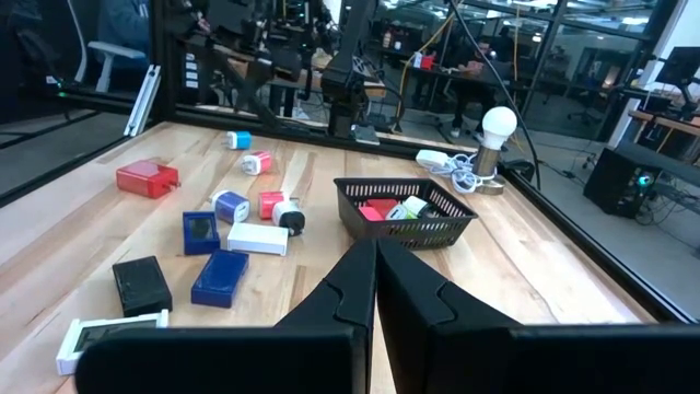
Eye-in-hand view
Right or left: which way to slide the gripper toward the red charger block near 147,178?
left
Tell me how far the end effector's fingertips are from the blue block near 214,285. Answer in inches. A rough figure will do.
9
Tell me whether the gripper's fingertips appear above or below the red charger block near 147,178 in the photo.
below
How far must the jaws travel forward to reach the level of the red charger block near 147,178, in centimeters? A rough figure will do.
32
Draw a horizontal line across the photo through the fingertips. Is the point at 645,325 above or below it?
below
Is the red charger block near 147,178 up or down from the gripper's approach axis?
down
